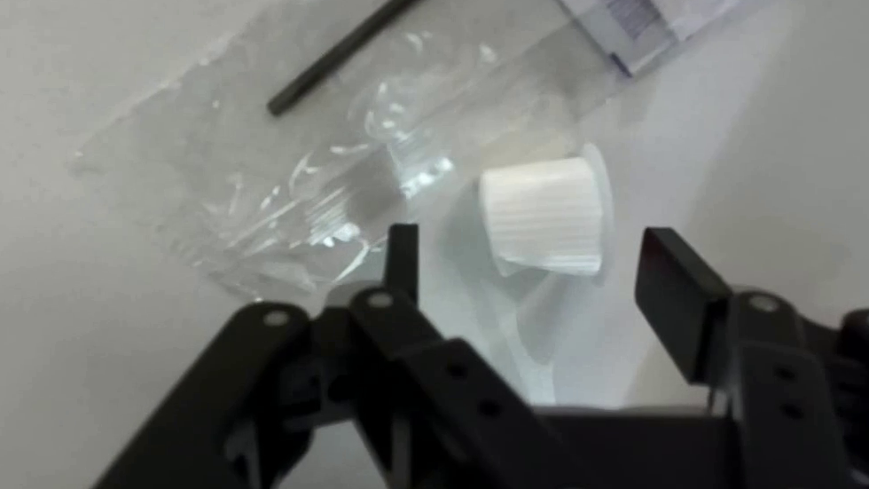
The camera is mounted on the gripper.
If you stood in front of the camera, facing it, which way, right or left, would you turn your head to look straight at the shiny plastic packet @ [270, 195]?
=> Right.
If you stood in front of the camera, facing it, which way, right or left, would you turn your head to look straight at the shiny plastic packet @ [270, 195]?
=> Right.
